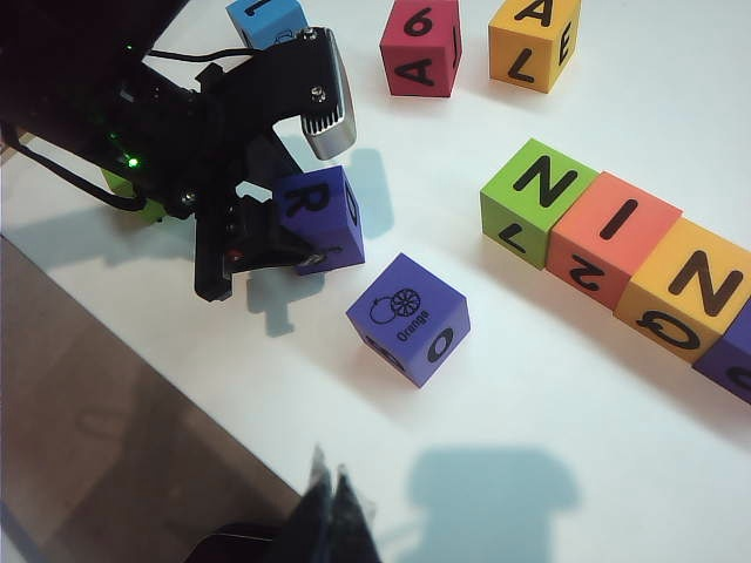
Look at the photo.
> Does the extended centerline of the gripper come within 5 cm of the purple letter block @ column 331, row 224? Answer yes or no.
No
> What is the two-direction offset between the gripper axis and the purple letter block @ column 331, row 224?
It's 1 in left and 3 in down in the gripper's frame.
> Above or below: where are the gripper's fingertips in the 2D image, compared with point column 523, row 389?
In the 2D image, the gripper's fingertips are below point column 523, row 389.
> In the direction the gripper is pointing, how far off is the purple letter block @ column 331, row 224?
Looks like 10 in.
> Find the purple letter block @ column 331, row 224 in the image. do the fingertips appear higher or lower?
In the image, the fingertips appear lower than the purple letter block @ column 331, row 224.
